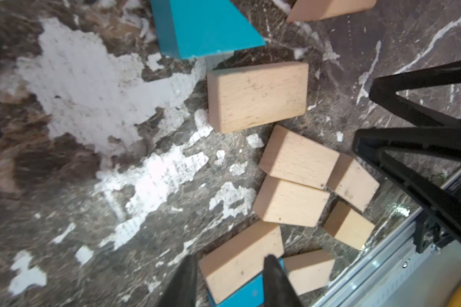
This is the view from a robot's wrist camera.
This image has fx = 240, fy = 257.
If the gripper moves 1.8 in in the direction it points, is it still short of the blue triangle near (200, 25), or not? No.
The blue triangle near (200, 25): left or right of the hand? Left.
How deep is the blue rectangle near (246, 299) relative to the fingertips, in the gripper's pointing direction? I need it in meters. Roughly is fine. About 0.04 m.
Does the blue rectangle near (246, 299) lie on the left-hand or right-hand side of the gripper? Right.
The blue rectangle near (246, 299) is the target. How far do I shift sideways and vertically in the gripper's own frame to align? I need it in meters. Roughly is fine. 0.01 m to the right, then 0.10 m down.
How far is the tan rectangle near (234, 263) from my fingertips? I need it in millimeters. About 72 mm.
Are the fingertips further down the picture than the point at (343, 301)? No.
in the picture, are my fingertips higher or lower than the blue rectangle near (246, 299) Higher.
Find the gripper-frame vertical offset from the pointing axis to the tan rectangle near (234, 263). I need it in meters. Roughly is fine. 0.06 m down.
